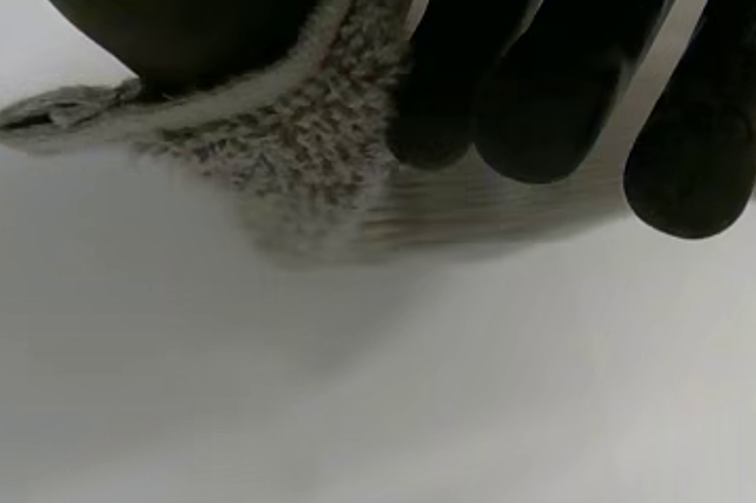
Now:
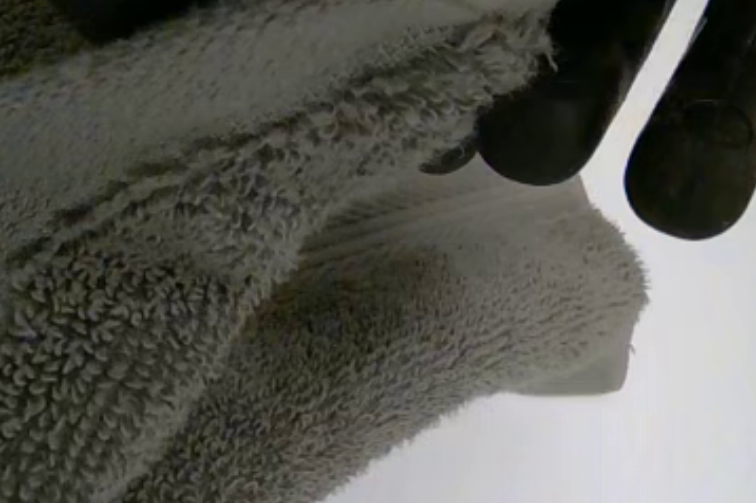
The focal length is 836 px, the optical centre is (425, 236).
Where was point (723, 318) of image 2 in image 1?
out of view
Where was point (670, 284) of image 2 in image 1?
out of view
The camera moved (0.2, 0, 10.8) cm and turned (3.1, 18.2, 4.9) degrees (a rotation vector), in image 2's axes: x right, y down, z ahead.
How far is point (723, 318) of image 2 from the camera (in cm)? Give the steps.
Same point in image 1: out of view, so can't triangulate
Estimated depth ≈ 35.0 cm
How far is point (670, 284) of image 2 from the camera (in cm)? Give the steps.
Same point in image 1: out of view, so can't triangulate
Estimated depth ≈ 32.1 cm
